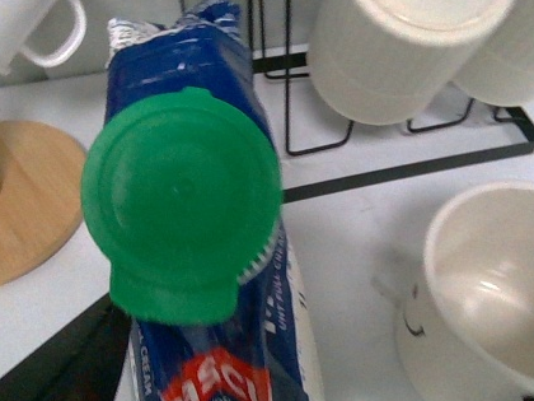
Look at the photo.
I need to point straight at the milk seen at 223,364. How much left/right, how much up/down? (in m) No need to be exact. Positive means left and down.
+0.02, +0.00
